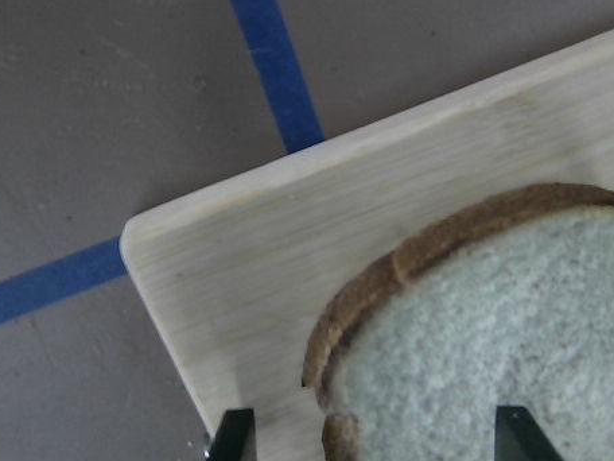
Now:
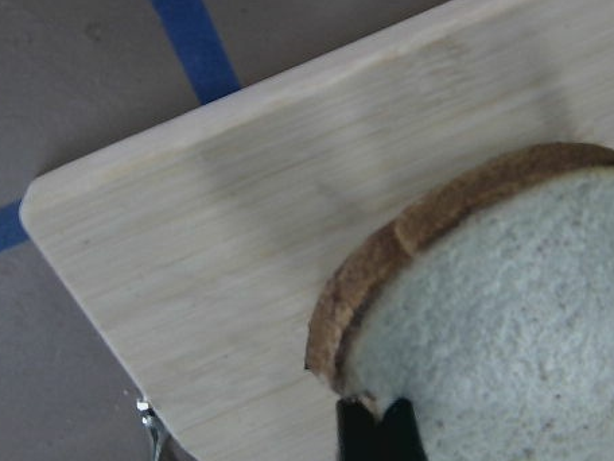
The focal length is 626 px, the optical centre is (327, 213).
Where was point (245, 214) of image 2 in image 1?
[328, 255]
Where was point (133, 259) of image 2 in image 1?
[220, 295]
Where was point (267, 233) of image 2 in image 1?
[347, 275]
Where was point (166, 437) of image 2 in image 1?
out of view
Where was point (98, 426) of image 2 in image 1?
out of view
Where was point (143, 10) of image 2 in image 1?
[245, 65]
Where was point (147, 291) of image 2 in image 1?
[230, 328]
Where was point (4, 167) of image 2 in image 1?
[105, 206]
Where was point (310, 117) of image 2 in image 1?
[393, 163]
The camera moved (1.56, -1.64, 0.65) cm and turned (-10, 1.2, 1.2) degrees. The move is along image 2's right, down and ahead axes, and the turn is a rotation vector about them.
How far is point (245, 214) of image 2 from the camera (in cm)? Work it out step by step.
In image 1: (328, 255)
Lens distortion: small
With the camera's turn undone = (328, 255) rotated by (10, -1.2, -1.2) degrees = (315, 146)
Disparity in x = 315 - 245 = 70 px
Pixels from centre = 315 - 327 = -12 px
Depth = (focal length * move right - pixels from centre * move ahead) / disparity = (626 * 1.56 - (-12) * 0.65) / 70 = (976.56 - (-7.8)) / 70 = 984.36 / 70 = 14.1 cm
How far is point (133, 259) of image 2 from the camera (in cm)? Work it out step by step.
In image 1: (220, 295)
Lens distortion: small
With the camera's turn undone = (220, 295) rotated by (10, -1.2, -1.2) degrees = (208, 188)
Disparity in x = 208 - 133 = 75 px
Pixels from centre = 208 - 327 = -119 px
Depth = (focal length * move right - pixels from centre * move ahead) / disparity = (626 * 1.56 - (-119) * 0.65) / 75 = (976.56 - (-77.35)) / 75 = 1053.91 / 75 = 14.1 cm
